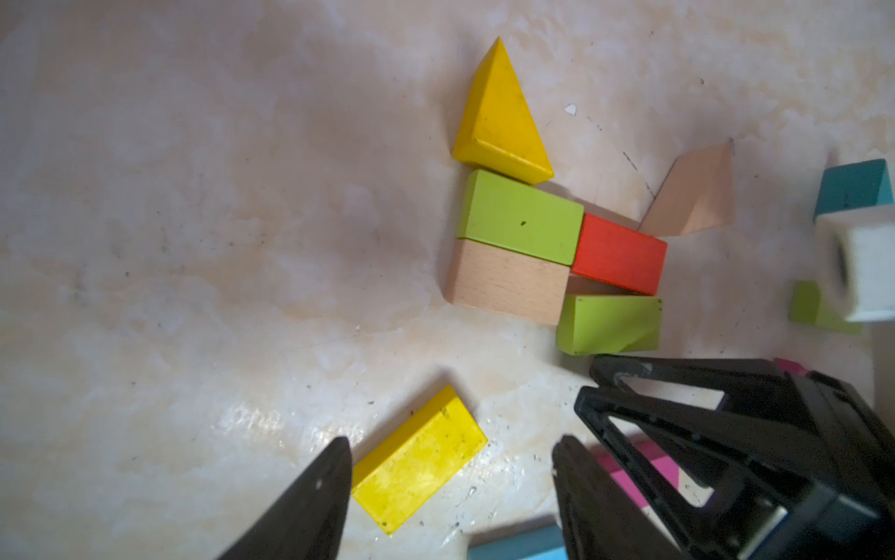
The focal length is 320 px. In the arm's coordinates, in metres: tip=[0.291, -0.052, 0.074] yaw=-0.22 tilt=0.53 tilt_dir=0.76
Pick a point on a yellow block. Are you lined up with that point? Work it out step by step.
Yellow block: pixel (421, 456)
Spot straight below the gripper: (412, 380)
Offset right in the image ≈ 0.001 m
Offset up in the image ≈ -0.028 m
Image right, in the arm's axes = (cos(yaw), sin(yaw)) = (cos(-0.22), sin(-0.22)) = (0.976, -0.218)
Image up, in the arm's axes = (-sin(yaw), cos(yaw)) = (0.218, 0.976)
Move = offset right × image right + offset up × image up = 0.001 × (0.976, -0.218) + (-0.028) × (0.218, 0.976) = (-0.005, -0.028) m
Target = tip + move = (0.291, -0.052) + (-0.005, -0.028) = (0.286, -0.080) m
Distance to move = √((-0.005)² + (-0.028)²) = 0.028 m
Lined up (within 0.02 m)? 0.028 ≥ 0.02, so no
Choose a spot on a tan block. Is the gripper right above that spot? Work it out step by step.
Tan block: pixel (501, 281)
Spot straight below the gripper: (412, 380)
Offset right in the image ≈ 0.040 m
Offset up in the image ≈ 0.046 m
Image right, in the arm's axes = (cos(yaw), sin(yaw)) = (cos(-0.22), sin(-0.22)) = (0.976, -0.218)
Image up, in the arm's axes = (-sin(yaw), cos(yaw)) = (0.218, 0.976)
Move = offset right × image right + offset up × image up = 0.040 × (0.976, -0.218) + 0.046 × (0.218, 0.976) = (0.049, 0.036) m
Target = tip + move = (0.291, -0.052) + (0.049, 0.036) = (0.340, -0.016) m
Distance to move = √(0.049² + 0.036²) = 0.061 m
Lined up (within 0.02 m)? 0.061 ≥ 0.02, so no
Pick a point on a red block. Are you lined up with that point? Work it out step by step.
Red block: pixel (620, 257)
Spot straight below the gripper: (412, 380)
Offset right in the image ≈ 0.109 m
Offset up in the image ≈ 0.056 m
Image right, in the arm's axes = (cos(yaw), sin(yaw)) = (cos(-0.22), sin(-0.22)) = (0.976, -0.218)
Image up, in the arm's axes = (-sin(yaw), cos(yaw)) = (0.218, 0.976)
Move = offset right × image right + offset up × image up = 0.109 × (0.976, -0.218) + 0.056 × (0.218, 0.976) = (0.119, 0.031) m
Target = tip + move = (0.291, -0.052) + (0.119, 0.031) = (0.410, -0.021) m
Distance to move = √(0.119² + 0.031²) = 0.123 m
Lined up (within 0.02 m)? 0.123 ≥ 0.02, so no
